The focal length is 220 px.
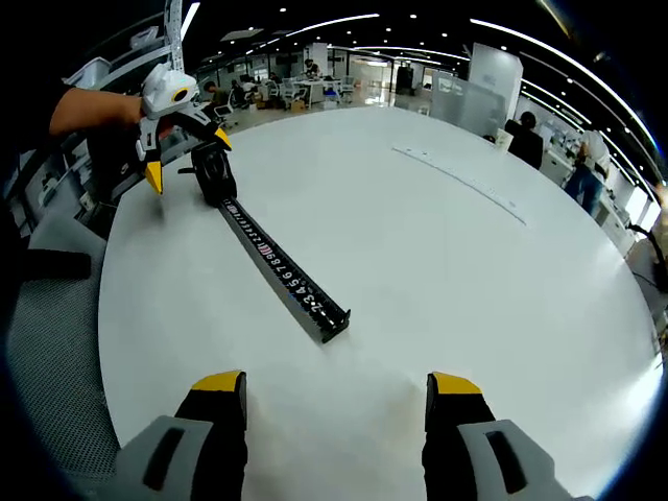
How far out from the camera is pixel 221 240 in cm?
22.3

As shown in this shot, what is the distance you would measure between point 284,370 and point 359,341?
5.8 cm

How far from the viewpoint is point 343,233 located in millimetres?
228

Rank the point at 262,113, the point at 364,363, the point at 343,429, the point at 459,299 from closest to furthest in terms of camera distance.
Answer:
the point at 343,429, the point at 364,363, the point at 459,299, the point at 262,113

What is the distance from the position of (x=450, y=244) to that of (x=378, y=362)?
0.505 ft

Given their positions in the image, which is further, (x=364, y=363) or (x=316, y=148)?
(x=316, y=148)

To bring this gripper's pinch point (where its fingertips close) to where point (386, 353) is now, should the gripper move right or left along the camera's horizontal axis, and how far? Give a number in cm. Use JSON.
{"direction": "right", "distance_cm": 3.2}

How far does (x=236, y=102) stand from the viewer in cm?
382.0

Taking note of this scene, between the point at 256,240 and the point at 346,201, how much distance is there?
12.0cm

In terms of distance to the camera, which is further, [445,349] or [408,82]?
[408,82]

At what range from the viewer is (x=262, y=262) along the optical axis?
200 mm

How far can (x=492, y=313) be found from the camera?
0.17m

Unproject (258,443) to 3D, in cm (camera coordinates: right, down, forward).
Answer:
(-5.2, 11.8, 10.4)

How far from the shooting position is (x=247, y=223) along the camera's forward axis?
0.23 metres

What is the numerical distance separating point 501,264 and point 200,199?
42.0 cm

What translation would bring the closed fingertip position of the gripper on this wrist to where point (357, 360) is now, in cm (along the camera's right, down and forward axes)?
(1.0, 0.6, 2.1)

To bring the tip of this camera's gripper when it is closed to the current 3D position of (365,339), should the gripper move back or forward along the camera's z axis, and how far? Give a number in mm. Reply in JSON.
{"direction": "forward", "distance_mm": 31}

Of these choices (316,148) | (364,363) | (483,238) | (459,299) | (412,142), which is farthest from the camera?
(412,142)

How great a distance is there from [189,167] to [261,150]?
16.7cm

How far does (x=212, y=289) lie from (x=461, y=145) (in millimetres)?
648

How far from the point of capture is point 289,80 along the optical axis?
3456mm

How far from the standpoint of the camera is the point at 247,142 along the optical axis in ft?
1.45

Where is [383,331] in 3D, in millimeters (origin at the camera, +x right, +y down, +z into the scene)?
(35, 50, 160)

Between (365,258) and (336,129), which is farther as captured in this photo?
(336,129)

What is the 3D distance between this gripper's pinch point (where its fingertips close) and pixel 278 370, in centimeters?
5.0

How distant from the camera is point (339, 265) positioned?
20.1cm

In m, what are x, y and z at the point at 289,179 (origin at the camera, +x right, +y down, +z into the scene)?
(-0.071, -0.129, 0.305)
